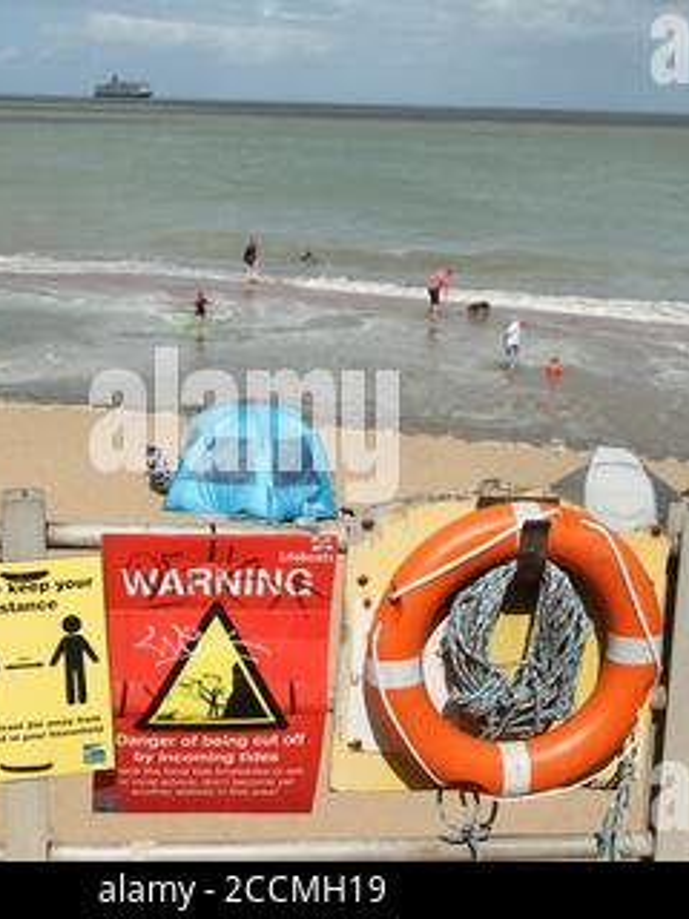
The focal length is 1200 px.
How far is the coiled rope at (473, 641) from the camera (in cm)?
235.2
